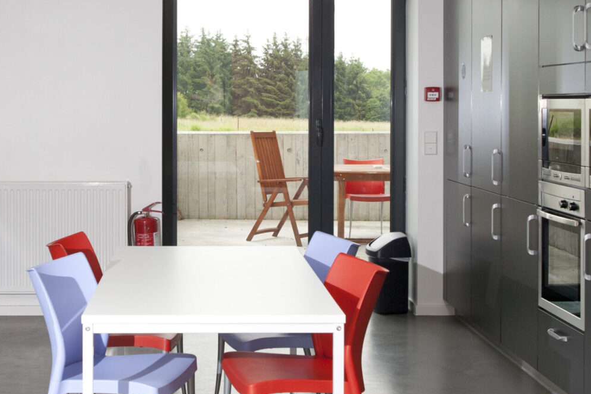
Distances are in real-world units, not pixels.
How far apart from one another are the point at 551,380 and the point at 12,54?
3.82 meters

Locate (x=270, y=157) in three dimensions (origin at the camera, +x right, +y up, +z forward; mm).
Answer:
(-186, 291, 5651)

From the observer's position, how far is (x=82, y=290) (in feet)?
9.75

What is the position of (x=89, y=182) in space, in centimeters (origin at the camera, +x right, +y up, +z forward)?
(-142, 10, 517)

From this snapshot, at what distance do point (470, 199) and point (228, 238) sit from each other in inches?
67.7

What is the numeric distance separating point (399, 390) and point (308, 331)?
166 cm

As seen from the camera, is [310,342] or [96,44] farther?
[96,44]

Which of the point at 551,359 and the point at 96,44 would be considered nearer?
the point at 551,359

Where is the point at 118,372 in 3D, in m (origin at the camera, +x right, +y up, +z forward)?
(-0.64, -0.63, 2.76)

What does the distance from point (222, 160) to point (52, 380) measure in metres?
3.05

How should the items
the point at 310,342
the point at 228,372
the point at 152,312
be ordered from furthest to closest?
the point at 310,342, the point at 228,372, the point at 152,312

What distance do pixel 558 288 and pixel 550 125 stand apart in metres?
0.78

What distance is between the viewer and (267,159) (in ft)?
18.5

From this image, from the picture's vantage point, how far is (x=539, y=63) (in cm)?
397

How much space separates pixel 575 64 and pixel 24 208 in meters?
3.51

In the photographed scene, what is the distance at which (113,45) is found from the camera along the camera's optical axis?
5133mm

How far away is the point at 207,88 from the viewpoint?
5.52 metres

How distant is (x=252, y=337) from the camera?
3442 mm

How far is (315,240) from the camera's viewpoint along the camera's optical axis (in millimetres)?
3678

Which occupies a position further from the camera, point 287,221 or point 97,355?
point 287,221

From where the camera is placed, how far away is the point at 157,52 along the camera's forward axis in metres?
5.17

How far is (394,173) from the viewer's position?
578cm

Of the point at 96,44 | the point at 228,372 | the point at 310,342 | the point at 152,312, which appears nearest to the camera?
the point at 152,312
